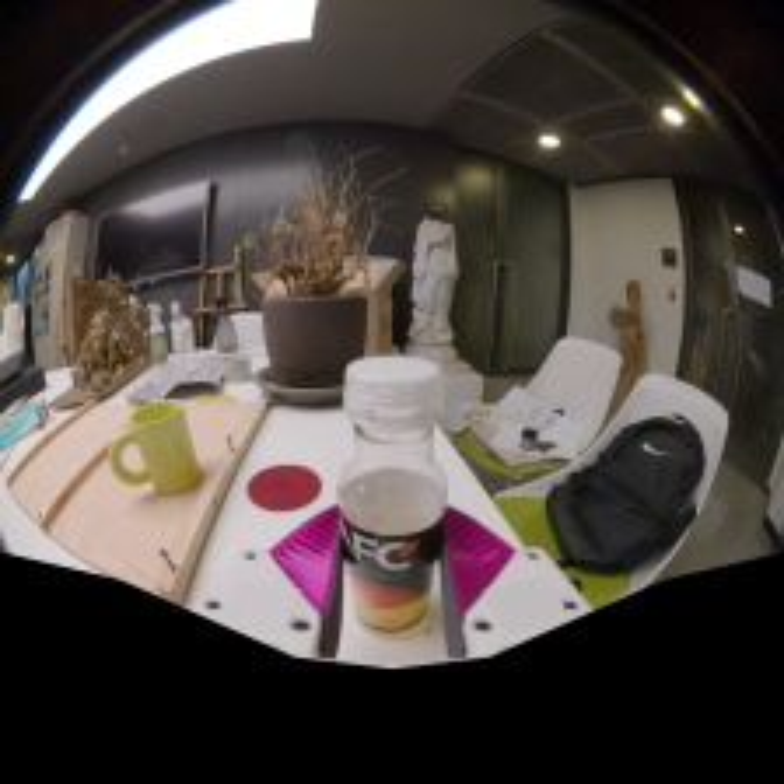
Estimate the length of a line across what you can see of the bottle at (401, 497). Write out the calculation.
Real span ≈ 3.8 cm
Edge pixels: (341, 497), (446, 497)
Span in the image = 446 - 341 = 105 px
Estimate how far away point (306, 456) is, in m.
0.401
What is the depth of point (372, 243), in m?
2.563
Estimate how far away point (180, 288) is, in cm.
216.2
